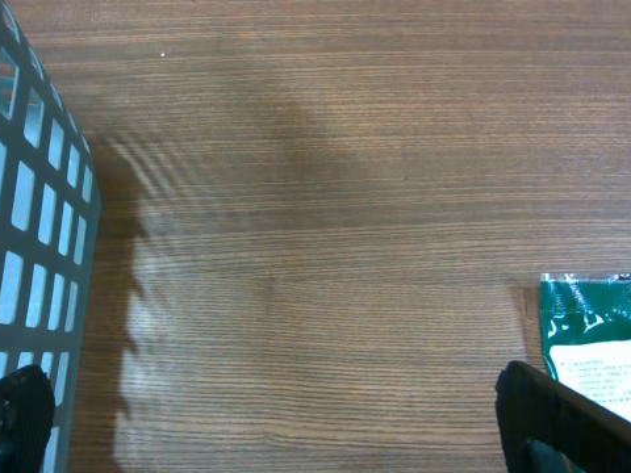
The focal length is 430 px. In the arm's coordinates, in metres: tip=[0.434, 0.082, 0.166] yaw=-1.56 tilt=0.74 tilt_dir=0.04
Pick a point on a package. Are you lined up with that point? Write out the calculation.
Package: pixel (618, 317)
Spot straight below the gripper: (279, 372)
Offset right in the picture ≈ 0.218 m
Offset up in the picture ≈ 0.037 m
Picture right, in the arm's axes = (cos(yaw), sin(yaw)) = (cos(-1.56), sin(-1.56)) = (0.011, -1.000)
Picture up, in the arm's axes = (-sin(yaw), cos(yaw)) = (1.000, 0.011)
Move = offset right · picture right + offset up · picture up = 0.218 · (0.011, -1.000) + 0.037 · (1.000, 0.011) = (0.039, -0.218) m
Goal = tip + move = (0.434, 0.082) + (0.039, -0.218) = (0.473, -0.136) m
Length of the move = √(0.039² + (-0.218)²) = 0.221 m
Lined up (within 0.02 m)? 0.221 ≥ 0.02, so no
